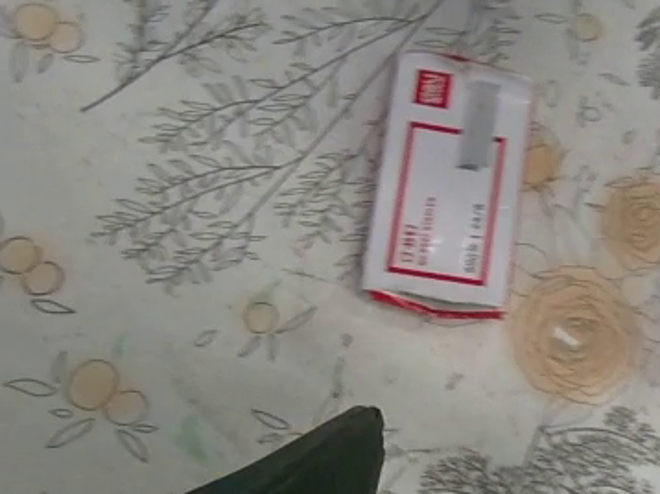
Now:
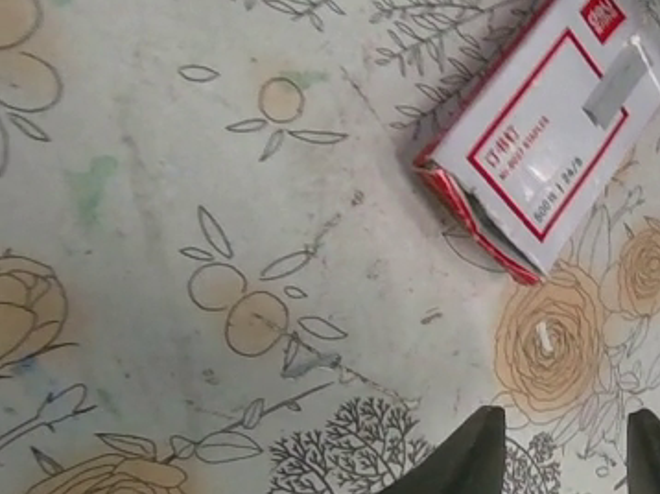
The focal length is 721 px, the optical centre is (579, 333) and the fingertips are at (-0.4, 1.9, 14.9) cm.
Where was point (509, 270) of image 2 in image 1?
[479, 318]
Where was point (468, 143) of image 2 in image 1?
[381, 260]
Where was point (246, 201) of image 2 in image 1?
[277, 390]
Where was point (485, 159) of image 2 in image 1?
[401, 261]
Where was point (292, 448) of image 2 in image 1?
out of view
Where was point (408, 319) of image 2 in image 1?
[436, 393]
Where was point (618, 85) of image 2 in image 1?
[479, 126]
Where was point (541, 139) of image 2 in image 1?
[436, 215]
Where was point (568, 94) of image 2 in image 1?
[440, 166]
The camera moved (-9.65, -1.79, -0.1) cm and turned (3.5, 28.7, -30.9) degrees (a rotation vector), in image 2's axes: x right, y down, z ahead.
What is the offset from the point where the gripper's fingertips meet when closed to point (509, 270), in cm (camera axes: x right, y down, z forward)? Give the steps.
In image 1: (479, 318)
Lens distortion: small
Without the rotation = (479, 318) rotated by (-3.5, -28.7, 30.9) degrees = (83, 191)
Parallax in x = 83 - 509 = -426 px
Pixels from centre = 83 - 579 = -496 px
Depth = (focal length * move right - pixels from centre * move ahead) / parallax = (721 * (-9.65) - (-496) * (-0.1)) / (-426) = (-6957.65 - 49.6) / (-426) = -7007.25 / (-426) = 16.4 cm
Right of the camera = (x - centre x) * depth / focal length = (509 - 579) * 16.4 / 721 = -1.6 cm
Down from the camera = (y - centre y) * depth / focal length = (270 - 333) * 16.4 / 721 = -1.4 cm
Offset = (right, down, depth) - fingertips = (-1.6, -1.4, 16.4) - (-0.4, 1.9, 14.9) = (-1.2, -3.3, 1.5) cm
Between the fingers? no
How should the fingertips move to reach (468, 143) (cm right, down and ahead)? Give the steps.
In image 1: (381, 260)
Lens distortion: small
Without the rotation = (381, 260) rotated by (-3.5, -28.7, 30.9) degrees = (-4, 55)
Parallax in x = -4 - 468 = -472 px
Pixels from centre = -4 - 579 = -583 px
Depth = (focal length * move right - pixels from centre * move ahead) / parallax = (721 * (-9.65) - (-583) * (-0.1)) / (-472) = (-6957.65 - 58.3) / (-472) = -7015.95 / (-472) = 14.9 cm
Right of the camera = (x - centre x) * depth / focal length = (468 - 579) * 14.9 / 721 = -2.3 cm
Down from the camera = (y - centre y) * depth / focal length = (143 - 333) * 14.9 / 721 = -3.9 cm
Offset = (right, down, depth) - fingertips = (-2.3, -3.9, 14.9) - (-0.4, 1.9, 14.9) = (-1.9, -5.8, 0.0) cm
Between the fingers? no
